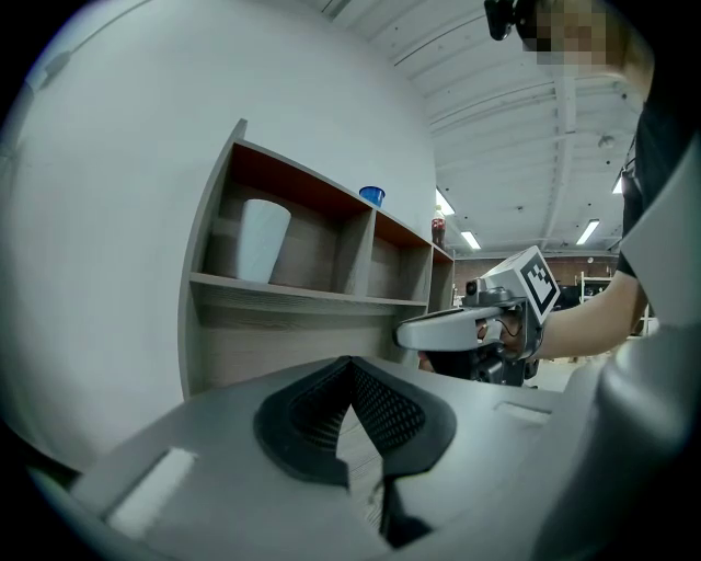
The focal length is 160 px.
depth from camera for the spot at pixel (321, 350)
Answer in cm. Answer: 43.6 centimeters
Estimate depth: the spot at pixel (241, 272). Answer in cm. Answer: 22.1 centimeters
the spot at pixel (387, 243) vs the spot at pixel (264, 379), which is further away Answer: the spot at pixel (387, 243)
